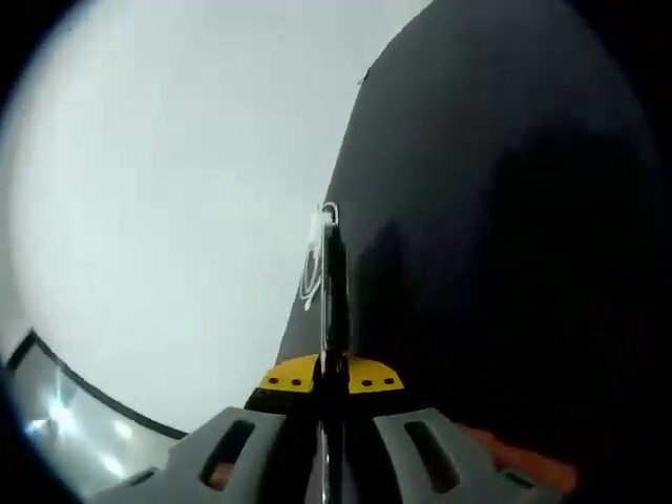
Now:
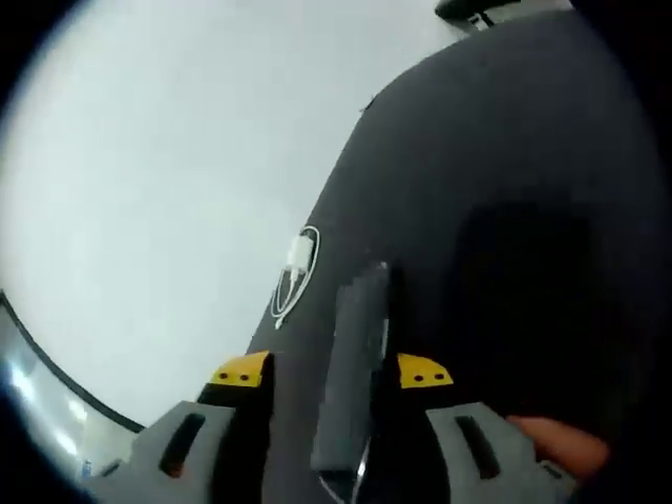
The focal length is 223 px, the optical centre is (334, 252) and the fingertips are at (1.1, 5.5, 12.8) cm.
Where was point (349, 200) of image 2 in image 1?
[360, 169]
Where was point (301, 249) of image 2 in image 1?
[321, 224]
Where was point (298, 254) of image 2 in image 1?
[319, 230]
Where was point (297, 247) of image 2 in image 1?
[317, 222]
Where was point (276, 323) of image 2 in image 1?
[306, 305]
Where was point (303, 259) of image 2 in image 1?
[324, 236]
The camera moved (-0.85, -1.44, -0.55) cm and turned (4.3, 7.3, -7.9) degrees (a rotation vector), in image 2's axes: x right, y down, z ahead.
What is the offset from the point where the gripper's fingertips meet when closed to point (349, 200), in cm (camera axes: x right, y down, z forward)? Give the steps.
Same point in image 1: (360, 169)
Lens distortion: too large to triangulate
Estimated depth ≈ 29.3 cm
Right of the camera ≈ 2.0 cm
Down from the camera ≈ -7.0 cm
Offset = (right, down, depth) - fingertips = (2.0, -7.0, 29.3) - (1.1, 5.5, 12.8) = (0.9, -12.5, 16.5) cm
Would the fingertips close on that exact spot? no
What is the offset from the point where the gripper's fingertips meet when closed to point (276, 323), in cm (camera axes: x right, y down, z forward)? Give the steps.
Same point in image 1: (306, 305)
Lens distortion: small
With the camera's turn undone = (306, 305) rotated by (-4.3, -7.3, 7.9) degrees = (267, 318)
Shift in x = 267 - 276 = -9 px, too small to triangulate
Estimated depth ≈ 32.8 cm
Right of the camera ≈ -9.0 cm
Down from the camera ≈ 11.2 cm
Offset = (right, down, depth) - fingertips = (-9.0, 11.2, 32.8) - (1.1, 5.5, 12.8) = (-10.1, 5.7, 20.0) cm
Would the fingertips close on that exact spot? no
